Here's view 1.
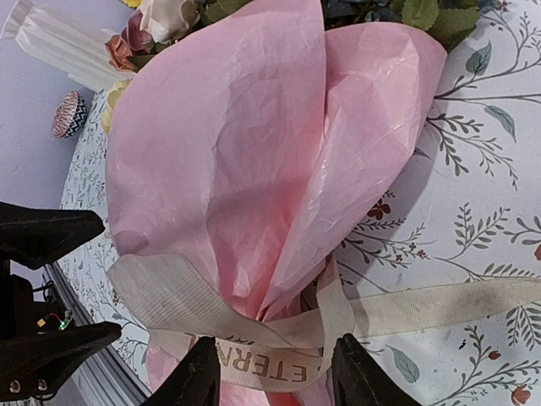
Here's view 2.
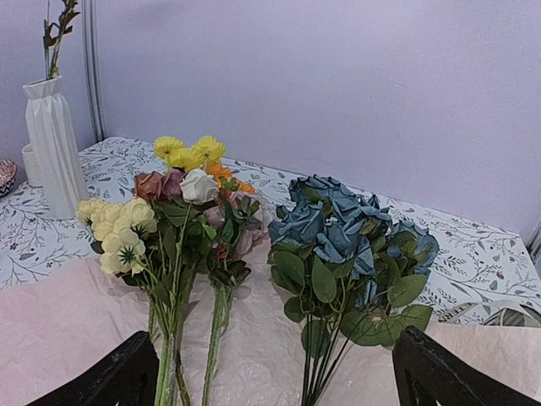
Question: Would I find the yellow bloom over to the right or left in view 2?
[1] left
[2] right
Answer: 1

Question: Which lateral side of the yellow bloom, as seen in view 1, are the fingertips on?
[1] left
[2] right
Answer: 2

